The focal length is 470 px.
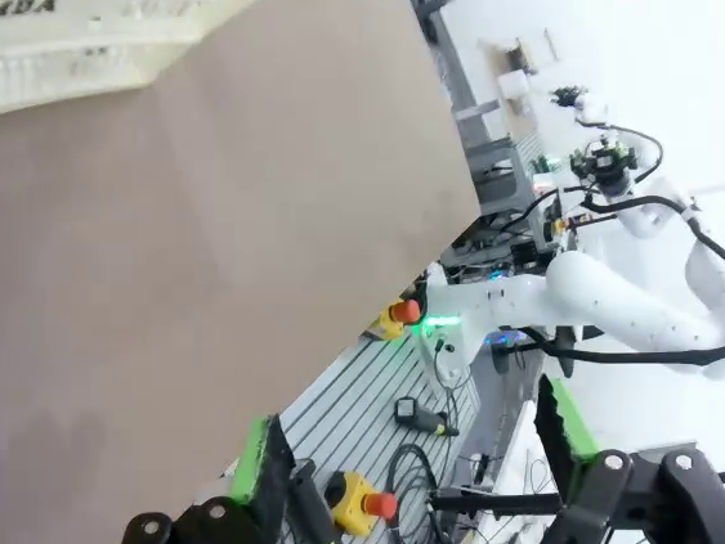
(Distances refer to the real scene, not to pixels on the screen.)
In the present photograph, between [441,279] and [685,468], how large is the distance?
3.323 ft

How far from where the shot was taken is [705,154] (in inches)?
132.00

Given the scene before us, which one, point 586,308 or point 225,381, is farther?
point 586,308

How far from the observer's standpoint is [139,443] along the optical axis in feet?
1.02

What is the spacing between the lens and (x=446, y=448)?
1.02m

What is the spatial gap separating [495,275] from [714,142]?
8.397 feet

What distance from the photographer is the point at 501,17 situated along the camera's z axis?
3.82 metres

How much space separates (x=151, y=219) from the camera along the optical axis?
361mm

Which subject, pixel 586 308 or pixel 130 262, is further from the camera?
pixel 586 308

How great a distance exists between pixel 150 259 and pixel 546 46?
10.374 feet

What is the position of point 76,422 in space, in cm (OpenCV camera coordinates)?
(-20.1, 10.3, 27.2)

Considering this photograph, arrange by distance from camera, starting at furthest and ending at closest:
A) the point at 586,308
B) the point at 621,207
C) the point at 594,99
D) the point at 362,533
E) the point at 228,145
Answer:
the point at 594,99, the point at 621,207, the point at 586,308, the point at 362,533, the point at 228,145

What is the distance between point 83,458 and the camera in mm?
268

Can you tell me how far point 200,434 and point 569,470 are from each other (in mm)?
330

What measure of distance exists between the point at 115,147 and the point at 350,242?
0.33m

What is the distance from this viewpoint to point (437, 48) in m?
4.21

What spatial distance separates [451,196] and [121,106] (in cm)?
71.0

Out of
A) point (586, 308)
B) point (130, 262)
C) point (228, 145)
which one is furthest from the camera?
point (586, 308)

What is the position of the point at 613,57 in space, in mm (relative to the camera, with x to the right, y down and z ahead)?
(2209, -1947, 3434)

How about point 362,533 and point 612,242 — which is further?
point 612,242

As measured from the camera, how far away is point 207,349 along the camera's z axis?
1.272 ft

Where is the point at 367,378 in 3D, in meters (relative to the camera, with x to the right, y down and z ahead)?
(0.009, 0.190, 0.817)

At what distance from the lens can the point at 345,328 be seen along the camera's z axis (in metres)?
0.56
